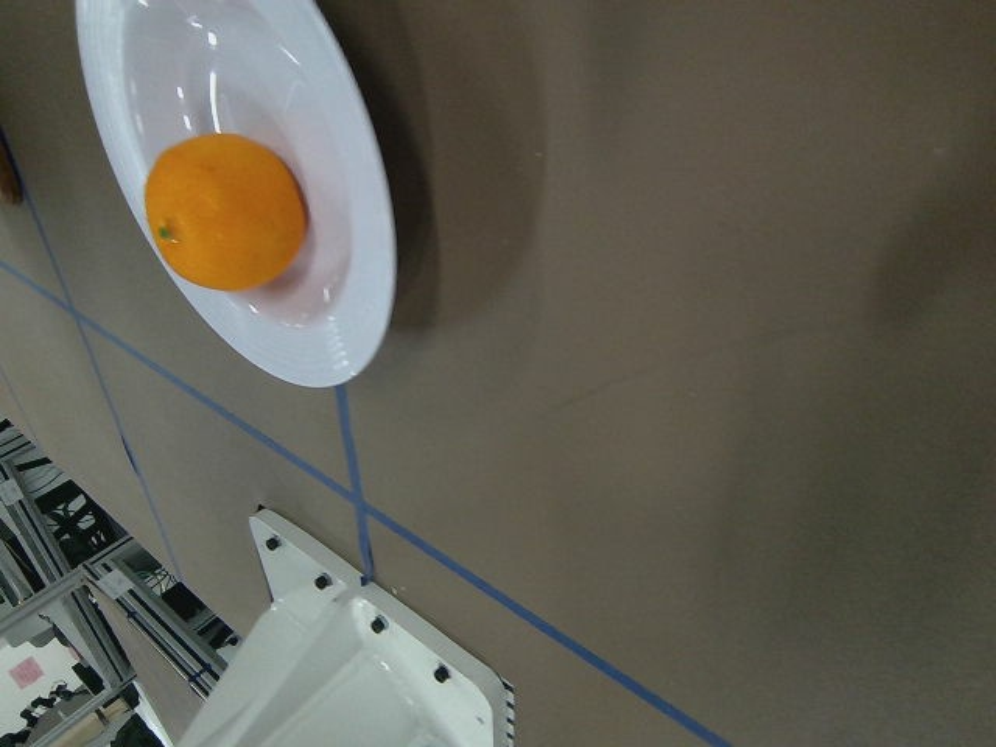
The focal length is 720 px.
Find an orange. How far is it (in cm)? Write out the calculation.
Position in the image: (226, 217)
Opposite edges: (201, 137), (250, 286)
Span in pixels = sqrt((250 - 201)**2 + (286 - 137)**2) = 157 px
Physical span ~ 6.9 cm
Depth = focal length * physical span / span in pixels = 720 * 6.9 / 157 = 31.6 cm
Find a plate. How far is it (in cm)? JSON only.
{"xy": [178, 70], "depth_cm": 33.9}
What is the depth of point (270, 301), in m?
0.37
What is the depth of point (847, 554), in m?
0.24
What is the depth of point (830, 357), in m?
0.21
